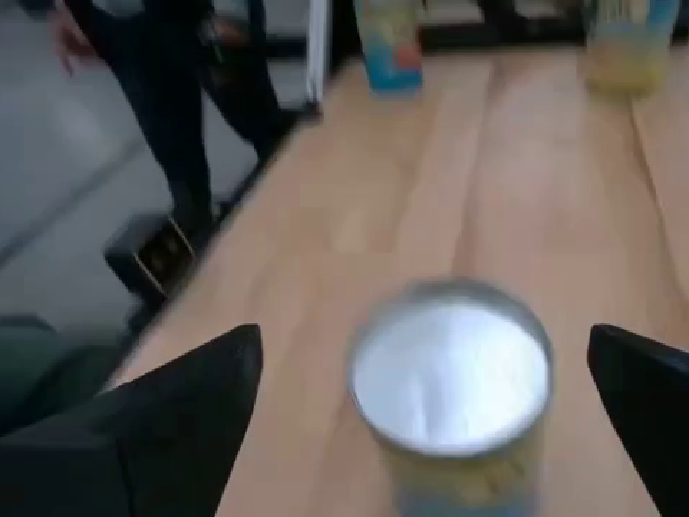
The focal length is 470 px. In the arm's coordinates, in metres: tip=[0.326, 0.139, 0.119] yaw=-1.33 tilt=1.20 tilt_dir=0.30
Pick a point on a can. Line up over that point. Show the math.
Can: pixel (452, 376)
Spot straight below the gripper: (446, 433)
Gap right in the picture ≈ 0.004 m
Gap up in the picture ≈ 0.020 m
Picture right, in the arm's axes = (cos(yaw), sin(yaw)) = (cos(-1.33), sin(-1.33)) = (0.238, -0.971)
Picture up, in the arm's axes = (-sin(yaw), cos(yaw)) = (0.971, 0.238)
Move = gap right · picture right + gap up · picture up = 0.004 · (0.238, -0.971) + 0.020 · (0.971, 0.238) = (0.020, 0.001) m
New position = tip + move = (0.326, 0.139) + (0.020, 0.001) = (0.346, 0.140) m
Distance to move = √(0.020² + 0.001²) = 0.02002 m
Lined up before moving (within 0.02 m)? 0.02002 ≥ 0.02, so no
